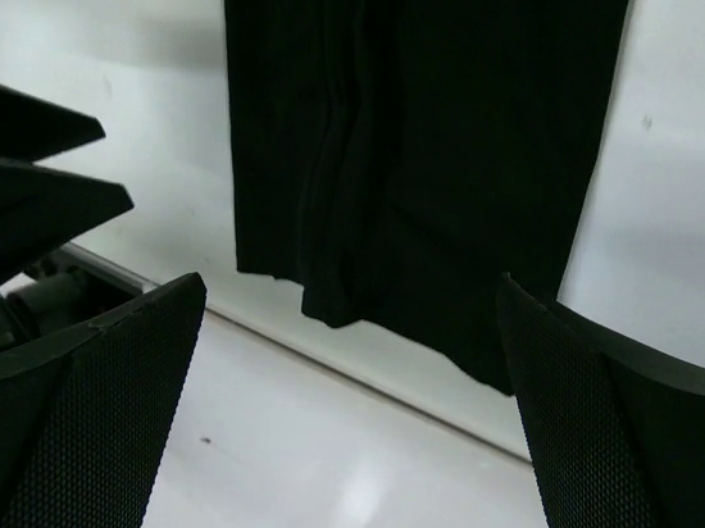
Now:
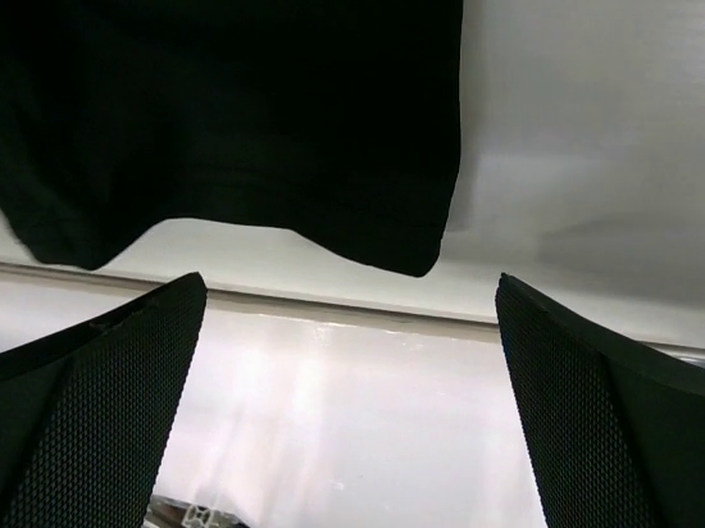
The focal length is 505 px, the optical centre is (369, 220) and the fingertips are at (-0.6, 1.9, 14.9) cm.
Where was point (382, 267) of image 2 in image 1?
[497, 388]
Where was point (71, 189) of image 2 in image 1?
[347, 282]
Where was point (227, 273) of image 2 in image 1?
[376, 372]
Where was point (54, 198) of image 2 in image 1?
[338, 284]
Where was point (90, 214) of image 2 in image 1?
[349, 299]
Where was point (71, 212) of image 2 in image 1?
[341, 293]
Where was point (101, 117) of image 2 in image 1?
[371, 254]
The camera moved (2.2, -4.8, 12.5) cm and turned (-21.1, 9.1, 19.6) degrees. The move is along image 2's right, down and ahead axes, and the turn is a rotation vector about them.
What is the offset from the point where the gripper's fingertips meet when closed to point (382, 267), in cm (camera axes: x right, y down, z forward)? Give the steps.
Same point in image 1: (497, 388)
Lens distortion: small
Without the rotation = (497, 388) rotated by (21.1, -9.1, -19.6) degrees = (427, 162)
Parallax in y = 162 - 267 = -105 px
Pixels from centre = 162 - 220 = -58 px
Depth = (focal length * move down - pixels from centre * move ahead) / parallax = (505 * (-4.8) - (-58) * 12.5) / (-105) = (-2424 - (-725)) / (-105) = -1699 / (-105) = 16.2 cm
Right of the camera = (x - centre x) * depth / focal length = (382 - 369) * 16.2 / 505 = 0.4 cm
Down from the camera = (y - centre y) * depth / focal length = (267 - 220) * 16.2 / 505 = 1.5 cm
From the fingertips = (right, down, depth) - fingertips = (0.4, 1.5, 16.2) - (-0.6, 1.9, 14.9) = (1.0, -0.4, 1.3) cm
Between the fingers? maybe
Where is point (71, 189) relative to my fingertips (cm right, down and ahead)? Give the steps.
Same point in image 1: (347, 282)
Lens distortion: small
Without the rotation = (347, 282) rotated by (21.1, -9.1, -19.6) degrees = (255, 114)
Parallax in x = 255 - 71 = 184 px
Pixels from centre = 255 - 369 = -114 px
Depth = (focal length * move right - pixels from centre * move ahead) / parallax = (505 * 2.2 - (-114) * 12.5) / 184 = (1111 - (-1425)) / 184 = 2536 / 184 = 13.8 cm
Right of the camera = (x - centre x) * depth / focal length = (71 - 369) * 13.8 / 505 = -8.1 cm
Down from the camera = (y - centre y) * depth / focal length = (189 - 220) * 13.8 / 505 = -0.8 cm
From the fingertips = (right, down, depth) - fingertips = (-8.1, -0.8, 13.8) - (-0.6, 1.9, 14.9) = (-7.5, -2.7, -1.1) cm
Between the fingers? no
